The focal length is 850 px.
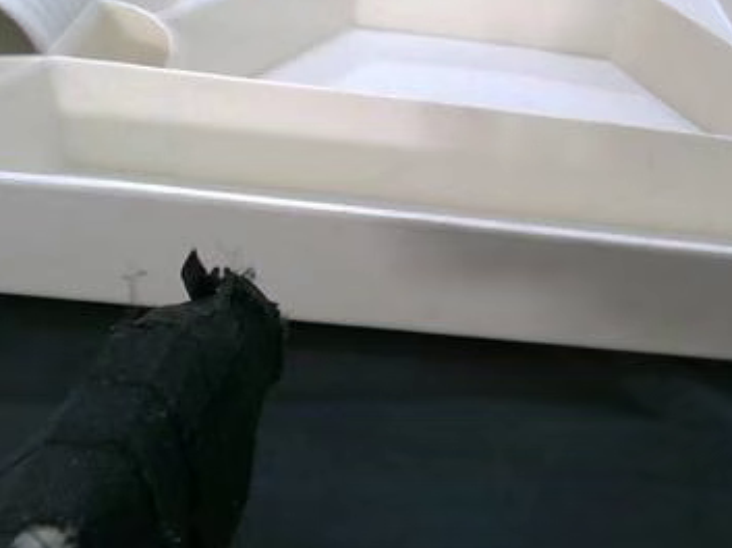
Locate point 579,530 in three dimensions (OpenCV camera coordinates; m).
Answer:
(0.039, 0.046, 0.151)

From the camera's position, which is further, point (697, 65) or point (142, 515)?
point (697, 65)

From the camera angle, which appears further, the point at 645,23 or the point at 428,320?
the point at 645,23

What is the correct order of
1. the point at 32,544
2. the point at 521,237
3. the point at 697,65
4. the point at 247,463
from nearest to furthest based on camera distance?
the point at 32,544 → the point at 247,463 → the point at 521,237 → the point at 697,65

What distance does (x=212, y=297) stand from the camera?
9.9 centimetres

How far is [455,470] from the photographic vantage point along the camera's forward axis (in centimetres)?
15.8

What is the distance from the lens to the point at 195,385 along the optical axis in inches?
3.10

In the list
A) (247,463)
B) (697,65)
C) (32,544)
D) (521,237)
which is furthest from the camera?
(697,65)

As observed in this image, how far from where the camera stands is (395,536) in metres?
0.15

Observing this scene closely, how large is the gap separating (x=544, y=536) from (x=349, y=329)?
5.8cm

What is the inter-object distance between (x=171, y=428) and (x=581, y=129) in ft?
0.43

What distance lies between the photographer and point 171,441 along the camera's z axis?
0.07 metres

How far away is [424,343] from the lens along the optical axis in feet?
0.59

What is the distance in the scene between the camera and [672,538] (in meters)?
0.15

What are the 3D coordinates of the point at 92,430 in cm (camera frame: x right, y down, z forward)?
(-2.1, 1.2, 6.9)

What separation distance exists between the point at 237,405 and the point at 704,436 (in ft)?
0.37

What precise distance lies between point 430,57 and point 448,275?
12.7 centimetres

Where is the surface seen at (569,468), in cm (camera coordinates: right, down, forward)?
(3.9, 3.7, 16.0)

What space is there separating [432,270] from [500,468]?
4.0 cm

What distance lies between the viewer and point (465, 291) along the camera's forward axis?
169 millimetres

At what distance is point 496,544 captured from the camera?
0.15 metres

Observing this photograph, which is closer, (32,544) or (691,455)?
(32,544)

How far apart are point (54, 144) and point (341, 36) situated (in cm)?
11.5
